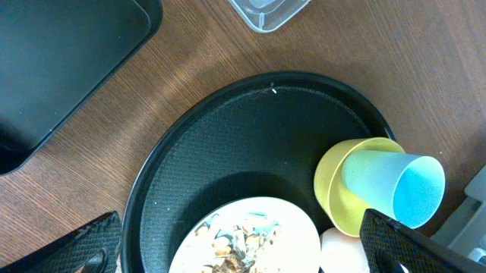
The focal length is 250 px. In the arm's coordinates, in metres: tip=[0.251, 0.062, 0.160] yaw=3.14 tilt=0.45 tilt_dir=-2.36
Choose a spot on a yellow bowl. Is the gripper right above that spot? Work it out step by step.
Yellow bowl: at (345, 208)
Spot straight below the gripper: (189, 146)
Offset right in the picture ≈ 0.184 m
Offset up in the picture ≈ -0.084 m
Picture right, in the arm's axes = (cos(yaw), sin(yaw)) = (cos(3.14), sin(3.14)) = (-1.000, 0.002)
Picture up, in the arm's axes = (-sin(yaw), cos(yaw)) = (-0.002, -1.000)
Move = offset right * picture right + offset up * picture up = 0.184 * (-1.000, 0.002) + (-0.084) * (-0.002, -1.000) = (-0.184, 0.084) m
New position = tip + move = (0.251, 0.062) + (-0.184, 0.084) = (0.067, 0.146) m
Distance to move = sqrt((-0.184)^2 + 0.084^2) = 0.202 m
Lined up (within 0.02 m)? 0.202 >= 0.02, so no
